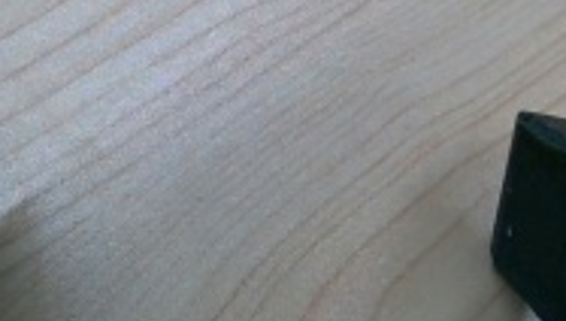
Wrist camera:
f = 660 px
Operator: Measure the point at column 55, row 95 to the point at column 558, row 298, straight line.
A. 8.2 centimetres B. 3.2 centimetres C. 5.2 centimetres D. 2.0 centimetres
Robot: A.
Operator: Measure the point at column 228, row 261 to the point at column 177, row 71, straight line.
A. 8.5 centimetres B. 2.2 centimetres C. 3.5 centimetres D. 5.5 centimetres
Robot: C.
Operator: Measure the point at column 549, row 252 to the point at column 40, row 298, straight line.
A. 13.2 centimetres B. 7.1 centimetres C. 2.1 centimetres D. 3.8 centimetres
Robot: B.
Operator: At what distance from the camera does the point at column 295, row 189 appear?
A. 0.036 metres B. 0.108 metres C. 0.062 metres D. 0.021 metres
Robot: B.
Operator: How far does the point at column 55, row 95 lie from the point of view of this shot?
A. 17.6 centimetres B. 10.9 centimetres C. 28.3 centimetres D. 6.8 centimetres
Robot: B.
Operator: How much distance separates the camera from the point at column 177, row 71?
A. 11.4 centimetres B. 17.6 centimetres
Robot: A.
